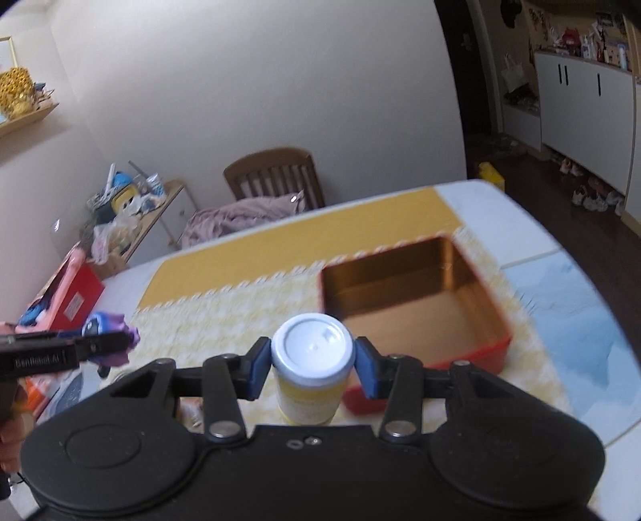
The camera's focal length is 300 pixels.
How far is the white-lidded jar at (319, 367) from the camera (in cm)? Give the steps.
Actual size ≈ 3.3 cm
Endpoints: (276, 374), (353, 362)
Size in the image = √((353 - 276)² + (374 - 362)²) = 78 px
Depth = focal length × actual size / size in the image = 300 × 3.3 / 78 = 12.7 cm
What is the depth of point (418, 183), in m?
1.287
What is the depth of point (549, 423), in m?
0.047
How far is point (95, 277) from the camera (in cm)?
71.2
